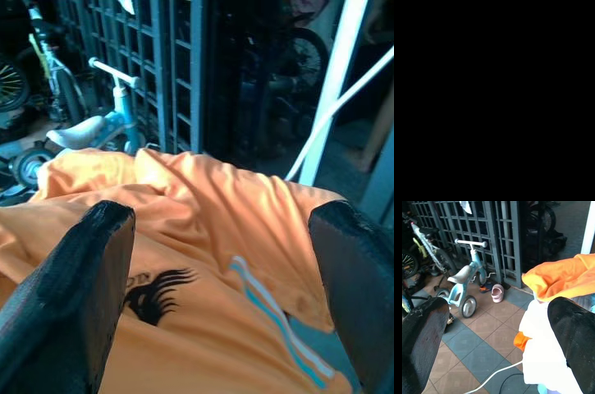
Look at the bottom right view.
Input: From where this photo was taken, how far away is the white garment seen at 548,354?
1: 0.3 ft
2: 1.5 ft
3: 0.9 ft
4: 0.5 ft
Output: 3
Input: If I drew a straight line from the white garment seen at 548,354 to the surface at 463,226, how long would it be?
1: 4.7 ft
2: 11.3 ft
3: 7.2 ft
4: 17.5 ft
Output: 1
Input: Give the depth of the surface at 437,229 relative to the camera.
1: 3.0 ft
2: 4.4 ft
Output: 2
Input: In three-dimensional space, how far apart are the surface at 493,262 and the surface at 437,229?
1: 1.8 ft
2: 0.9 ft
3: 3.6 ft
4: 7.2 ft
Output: 1
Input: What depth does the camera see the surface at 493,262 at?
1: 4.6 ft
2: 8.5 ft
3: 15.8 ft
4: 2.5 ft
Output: 1
